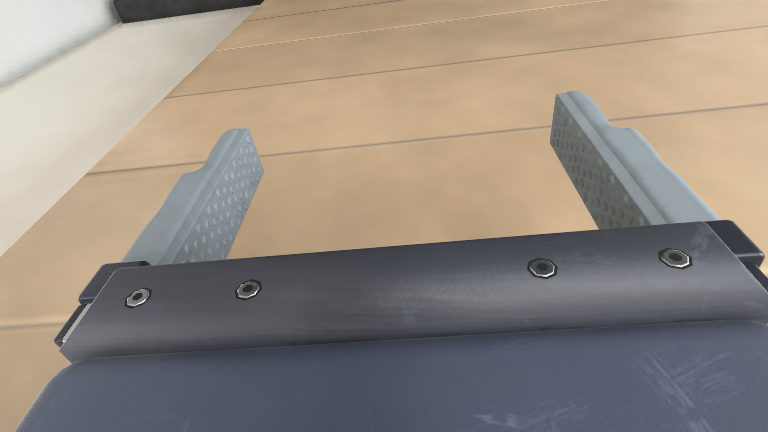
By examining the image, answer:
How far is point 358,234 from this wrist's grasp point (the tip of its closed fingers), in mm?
92

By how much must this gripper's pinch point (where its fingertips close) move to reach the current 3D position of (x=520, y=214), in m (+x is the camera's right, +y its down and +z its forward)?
(0.069, 0.030, 0.075)

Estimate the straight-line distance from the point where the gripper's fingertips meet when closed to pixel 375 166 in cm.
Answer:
13.4

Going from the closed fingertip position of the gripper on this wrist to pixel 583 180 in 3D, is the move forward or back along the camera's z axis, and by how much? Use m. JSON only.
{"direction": "back", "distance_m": 0.030}

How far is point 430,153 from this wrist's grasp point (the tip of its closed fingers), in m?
0.14

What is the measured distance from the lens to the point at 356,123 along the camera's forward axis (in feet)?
1.15

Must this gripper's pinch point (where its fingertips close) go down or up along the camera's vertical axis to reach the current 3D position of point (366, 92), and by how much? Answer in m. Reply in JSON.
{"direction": "up", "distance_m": 0.084}

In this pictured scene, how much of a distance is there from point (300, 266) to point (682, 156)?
0.27 m

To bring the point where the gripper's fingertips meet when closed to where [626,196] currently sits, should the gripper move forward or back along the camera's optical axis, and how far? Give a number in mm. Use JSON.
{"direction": "back", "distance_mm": 57}

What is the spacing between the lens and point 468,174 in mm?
272

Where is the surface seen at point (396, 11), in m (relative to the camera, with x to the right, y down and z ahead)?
(0.018, -0.294, 0.615)

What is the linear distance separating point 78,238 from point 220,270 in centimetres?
25.3

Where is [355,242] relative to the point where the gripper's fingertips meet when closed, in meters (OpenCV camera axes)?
(-0.022, 0.045, 0.074)

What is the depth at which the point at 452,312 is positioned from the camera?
0.07 metres

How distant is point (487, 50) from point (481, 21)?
10.6cm

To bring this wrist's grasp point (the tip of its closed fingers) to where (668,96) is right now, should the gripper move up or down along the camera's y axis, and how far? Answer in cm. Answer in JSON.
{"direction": "up", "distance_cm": 5.8}

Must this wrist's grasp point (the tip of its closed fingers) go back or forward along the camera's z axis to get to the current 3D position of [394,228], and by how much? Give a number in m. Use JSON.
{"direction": "forward", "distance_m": 0.079}

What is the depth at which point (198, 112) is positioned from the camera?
0.41 metres

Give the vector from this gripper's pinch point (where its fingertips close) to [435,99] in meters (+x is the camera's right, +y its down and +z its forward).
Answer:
(0.038, -0.069, 0.205)

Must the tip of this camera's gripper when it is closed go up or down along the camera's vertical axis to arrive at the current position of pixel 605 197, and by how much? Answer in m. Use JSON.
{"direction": "down", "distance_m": 0.026}
